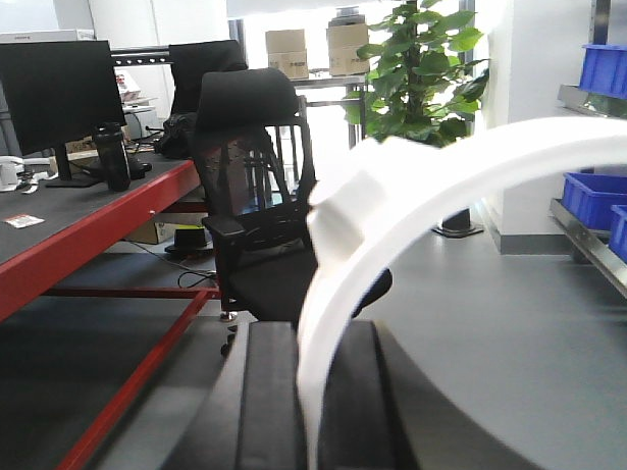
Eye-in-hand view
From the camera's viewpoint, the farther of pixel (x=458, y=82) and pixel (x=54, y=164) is pixel (x=458, y=82).
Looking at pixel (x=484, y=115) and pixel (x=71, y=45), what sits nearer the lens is pixel (x=71, y=45).
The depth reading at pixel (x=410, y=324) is 210 cm.
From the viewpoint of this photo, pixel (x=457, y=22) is 266 cm away.
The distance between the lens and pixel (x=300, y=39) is 286 cm.
